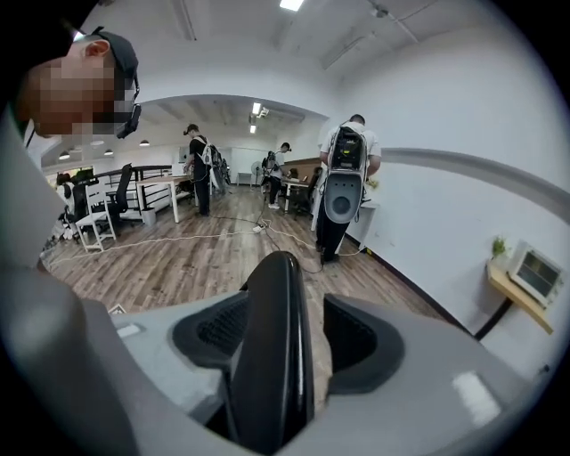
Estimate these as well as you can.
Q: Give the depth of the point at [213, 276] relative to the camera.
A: 113.6 cm.
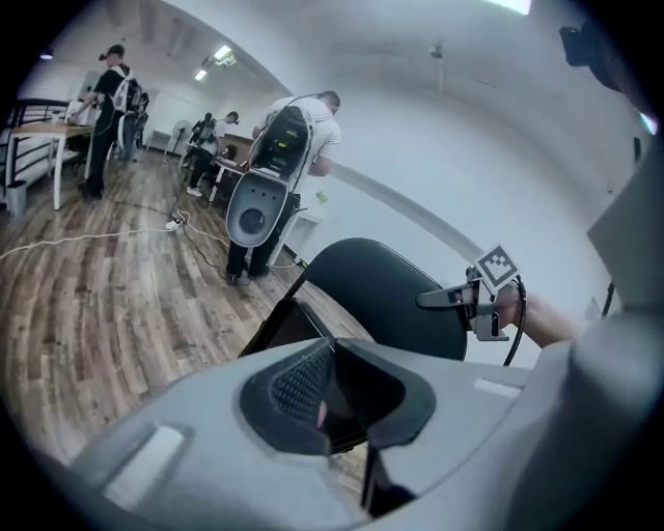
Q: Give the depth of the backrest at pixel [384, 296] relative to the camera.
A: 32.2 cm.
